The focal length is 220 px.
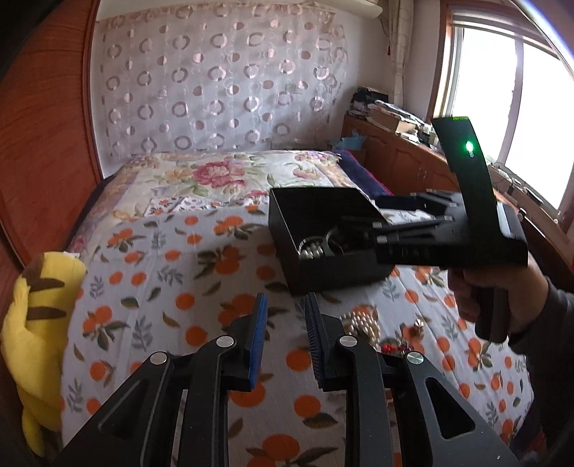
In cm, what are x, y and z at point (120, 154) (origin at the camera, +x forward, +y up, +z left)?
(149.3, 83.6, 153.8)

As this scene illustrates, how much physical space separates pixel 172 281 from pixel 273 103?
1999 mm

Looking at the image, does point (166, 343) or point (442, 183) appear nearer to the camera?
point (166, 343)

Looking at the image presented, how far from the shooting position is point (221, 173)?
102.8 cm

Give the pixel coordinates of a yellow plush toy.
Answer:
[36,323]

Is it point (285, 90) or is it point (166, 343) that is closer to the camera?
point (166, 343)

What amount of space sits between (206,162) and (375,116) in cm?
149.1

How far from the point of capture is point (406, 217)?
0.37 metres

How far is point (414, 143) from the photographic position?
131.2 cm

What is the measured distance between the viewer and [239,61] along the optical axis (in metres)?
1.36

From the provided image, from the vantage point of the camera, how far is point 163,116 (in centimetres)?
146.7

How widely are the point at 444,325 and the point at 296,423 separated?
0.656 ft

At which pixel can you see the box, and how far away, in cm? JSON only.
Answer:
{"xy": [333, 269], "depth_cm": 20.3}

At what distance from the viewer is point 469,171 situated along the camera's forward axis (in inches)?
3.86

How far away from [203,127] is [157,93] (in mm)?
563

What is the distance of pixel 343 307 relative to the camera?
0.22 m

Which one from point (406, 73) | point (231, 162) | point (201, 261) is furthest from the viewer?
point (406, 73)

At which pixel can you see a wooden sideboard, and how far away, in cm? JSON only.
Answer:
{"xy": [404, 158], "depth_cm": 140.9}

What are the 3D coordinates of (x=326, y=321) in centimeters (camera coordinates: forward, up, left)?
(9.1, -3.3, -1.7)

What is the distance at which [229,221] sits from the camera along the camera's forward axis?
1.004 feet
